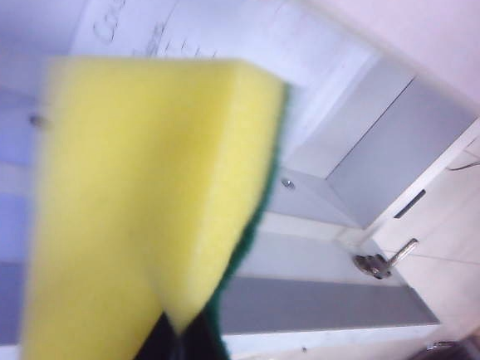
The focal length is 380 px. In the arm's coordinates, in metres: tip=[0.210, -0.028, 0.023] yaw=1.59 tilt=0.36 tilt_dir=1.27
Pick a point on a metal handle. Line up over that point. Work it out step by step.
Metal handle: at (380, 261)
Going straight down, the gripper lands at: (112, 59)
Gap right in the image ~ 0.181 m
Gap up in the image ~ -0.169 m
Image right, in the arm's axes = (cos(yaw), sin(yaw)) = (cos(1.59), sin(1.59)) = (-0.019, 1.000)
Image up, in the arm's axes = (-sin(yaw), cos(yaw)) = (-1.000, -0.019)
Move = gap right * image right + gap up * image up = 0.181 * (-0.019, 1.000) + (-0.169) * (-1.000, -0.019) = (0.166, 0.184) m
New position = tip + move = (0.210, -0.028) + (0.166, 0.184) = (0.376, 0.156) m
Length of the move = sqrt(0.166**2 + 0.184**2) = 0.248 m
Lined up before the move (within 0.02 m)? 0.248 >= 0.02, so no
